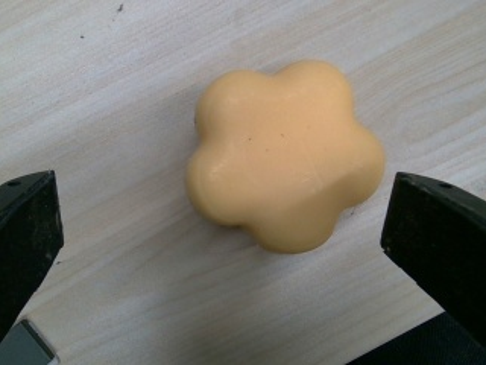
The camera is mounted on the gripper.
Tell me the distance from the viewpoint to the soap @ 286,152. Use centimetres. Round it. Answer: about 10 centimetres
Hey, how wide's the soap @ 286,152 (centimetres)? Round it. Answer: about 6 centimetres
